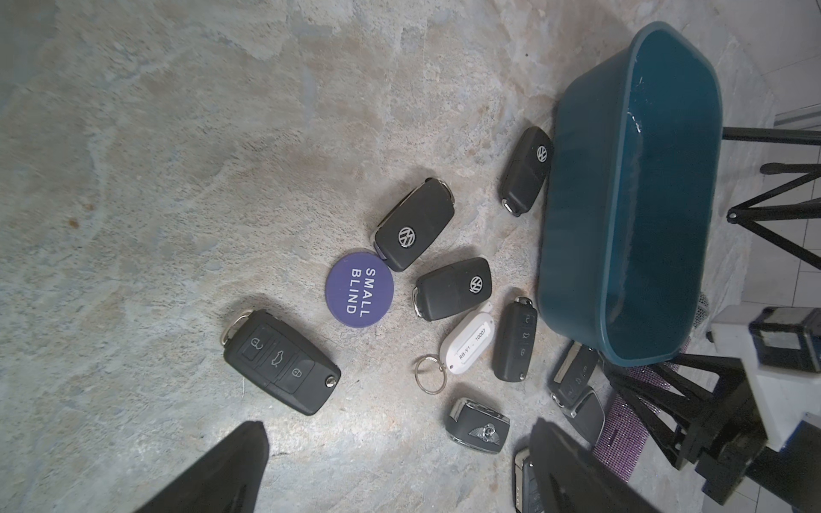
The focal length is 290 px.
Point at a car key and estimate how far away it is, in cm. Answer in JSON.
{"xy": [272, 355], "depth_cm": 15.5}
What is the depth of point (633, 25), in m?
0.302
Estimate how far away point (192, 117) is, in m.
0.143
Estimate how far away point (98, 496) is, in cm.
13.9
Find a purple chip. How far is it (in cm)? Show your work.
Pixel: (360, 278)
Edges: (359, 252), (359, 327)
Size in the image = 327 − 252 = 75 px
True size ≈ 4.6 cm
Distance = focal length × true size / size in the image = 290 × 4.6 / 75 = 17.8 cm
